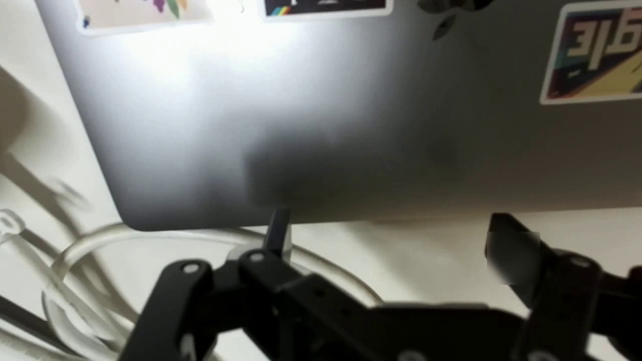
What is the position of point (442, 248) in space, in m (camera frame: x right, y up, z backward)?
(0.071, -0.039, -0.217)

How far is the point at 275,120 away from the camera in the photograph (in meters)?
0.172

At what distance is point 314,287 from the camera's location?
0.093 m

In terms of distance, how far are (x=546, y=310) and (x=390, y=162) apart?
0.106 m

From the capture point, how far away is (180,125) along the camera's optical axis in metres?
0.174

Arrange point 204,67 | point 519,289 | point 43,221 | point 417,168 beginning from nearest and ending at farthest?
point 519,289, point 204,67, point 417,168, point 43,221

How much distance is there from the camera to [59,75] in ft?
0.553

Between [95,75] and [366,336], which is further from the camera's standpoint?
[95,75]

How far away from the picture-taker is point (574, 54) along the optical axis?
0.156 meters

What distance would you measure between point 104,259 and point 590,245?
289 millimetres

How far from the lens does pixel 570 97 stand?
165mm

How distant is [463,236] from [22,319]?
0.284 meters

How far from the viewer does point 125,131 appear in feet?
0.576

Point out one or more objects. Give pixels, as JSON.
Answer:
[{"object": "dark emblem", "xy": [454, 5]}]

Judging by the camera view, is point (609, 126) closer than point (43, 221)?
Yes

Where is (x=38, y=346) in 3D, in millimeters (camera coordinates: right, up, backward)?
(-191, -110, -248)

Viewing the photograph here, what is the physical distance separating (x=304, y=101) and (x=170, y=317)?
109mm

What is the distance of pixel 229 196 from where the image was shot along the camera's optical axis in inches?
7.67
